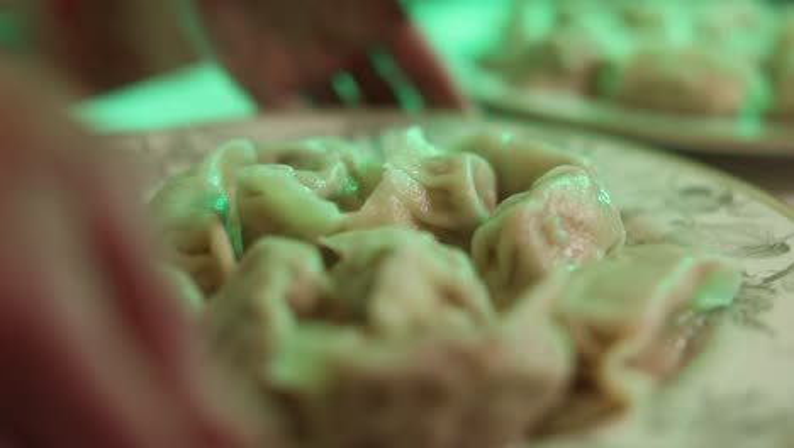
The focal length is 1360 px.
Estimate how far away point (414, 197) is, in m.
0.342
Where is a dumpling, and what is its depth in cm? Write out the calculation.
Location: (640, 314)
Edge pixels: (562, 416), (711, 257)
Apparent span = √((711 - 562)² + (416 - 257)²) = 218 px
True span ≈ 4.8 cm
Distance = focal length × true span / apparent span = 1360 × 4.8 / 218 = 29.9 cm
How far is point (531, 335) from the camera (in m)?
0.261
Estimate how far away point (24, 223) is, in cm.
21.9
